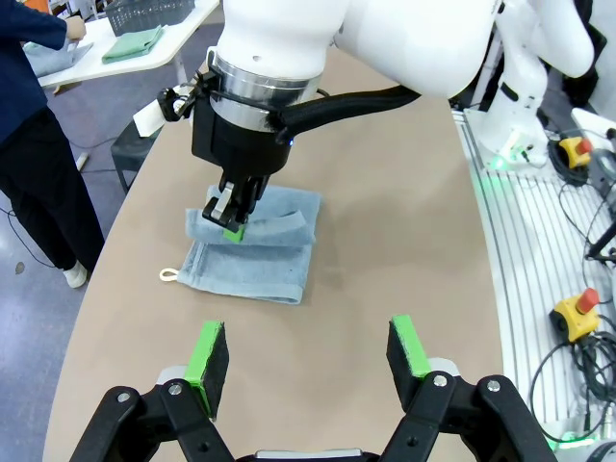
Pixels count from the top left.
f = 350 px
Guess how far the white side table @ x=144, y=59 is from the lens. 0.868 meters
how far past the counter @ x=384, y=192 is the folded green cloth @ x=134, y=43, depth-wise 0.337 meters
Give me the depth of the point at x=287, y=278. 0.467 meters
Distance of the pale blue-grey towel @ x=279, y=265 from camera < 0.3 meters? no
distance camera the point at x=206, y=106 0.284 meters
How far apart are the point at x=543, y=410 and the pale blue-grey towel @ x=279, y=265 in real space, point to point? 0.529 meters
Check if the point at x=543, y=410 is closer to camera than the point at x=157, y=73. yes
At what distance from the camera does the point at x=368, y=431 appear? 0.356 meters
